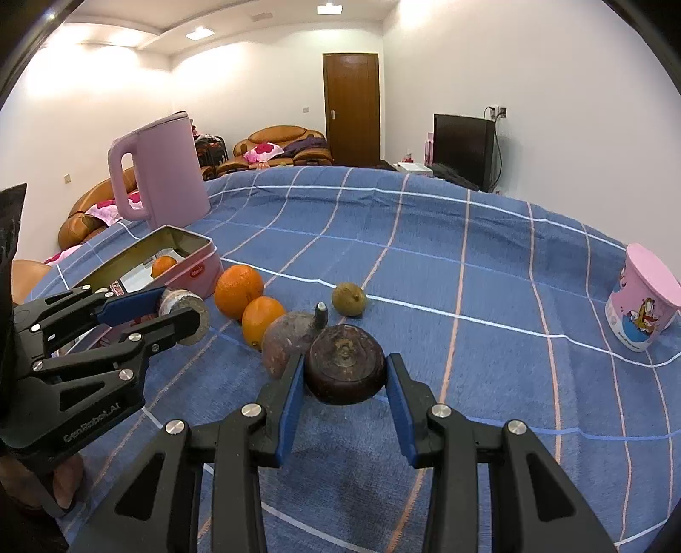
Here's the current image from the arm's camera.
**Question:** Tell me the distance between the camera and the spot at (327, 132). A rough figure will do.
**Answer:** approx. 3.6 meters

**Question:** What's the range from the camera to the spot at (233, 96)? A rough figure will do.
**Answer:** approx. 3.0 meters

**Question:** The spot at (406, 83) is how far from the camera? A rough figure will do.
**Answer:** approx. 2.4 meters

**Question:** Where along the depth axis is the spot at (160, 281), counting from the camera? A rough figure will do.
**Answer:** approx. 0.2 meters

**Question:** Depth of the spot at (333, 75) from the viewer? A rough figure will do.
**Answer:** approx. 3.0 meters

**Question:** Give me the direct distance from the spot at (327, 132) to the spot at (406, 83). A rough figure will do.
**Answer:** approx. 1.6 meters

**Question:** What's the distance from my viewpoint to the spot at (297, 112)? A rough figure will do.
**Answer:** approx. 3.4 meters

**Question:** How long would a straight line from the spot at (160, 281) to the spot at (333, 75) be? A rough figure will do.
**Answer:** approx. 4.4 meters

